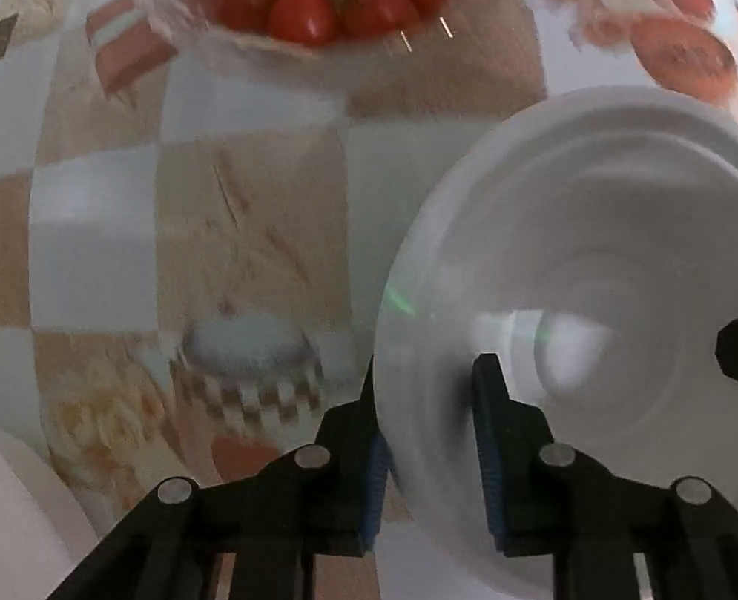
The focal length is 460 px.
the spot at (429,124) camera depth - 13 cm.
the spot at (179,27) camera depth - 10 cm.
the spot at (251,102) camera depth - 14 cm.
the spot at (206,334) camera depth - 14 cm.
